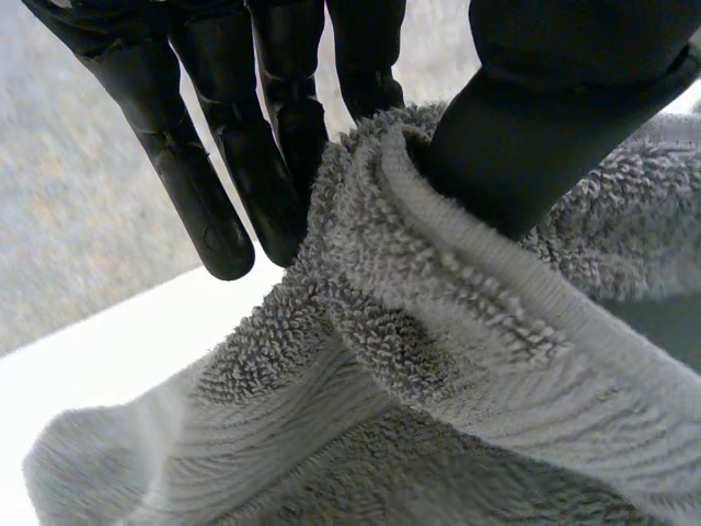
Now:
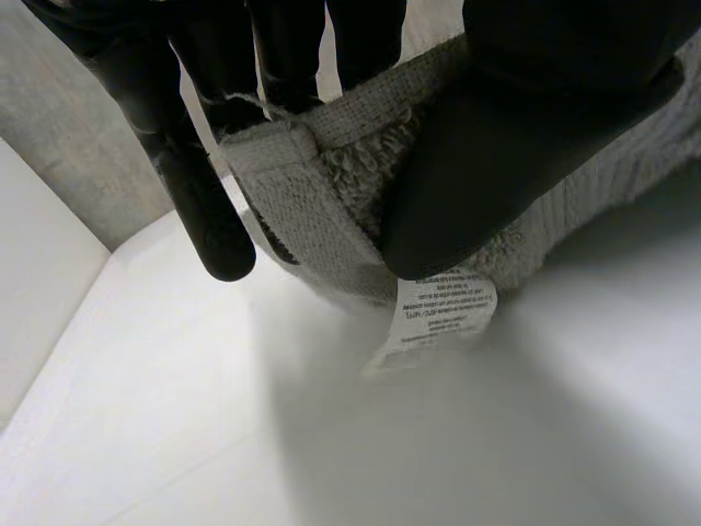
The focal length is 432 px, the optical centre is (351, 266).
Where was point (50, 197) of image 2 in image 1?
out of view
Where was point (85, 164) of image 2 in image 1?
out of view
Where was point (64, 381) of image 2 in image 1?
out of view
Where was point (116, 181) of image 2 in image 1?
out of view
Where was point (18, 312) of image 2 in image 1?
out of view
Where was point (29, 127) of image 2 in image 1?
out of view
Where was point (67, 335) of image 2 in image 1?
out of view
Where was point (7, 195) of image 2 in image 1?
out of view
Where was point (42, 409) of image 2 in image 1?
out of view
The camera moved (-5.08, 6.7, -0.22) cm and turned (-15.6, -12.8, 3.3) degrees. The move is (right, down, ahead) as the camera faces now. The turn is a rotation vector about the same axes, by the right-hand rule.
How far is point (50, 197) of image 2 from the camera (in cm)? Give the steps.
In image 1: out of view, so can't triangulate
Depth by eye ~ 57.2 cm
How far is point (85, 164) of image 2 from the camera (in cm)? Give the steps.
In image 1: out of view, so can't triangulate
Depth by eye ~ 59.6 cm
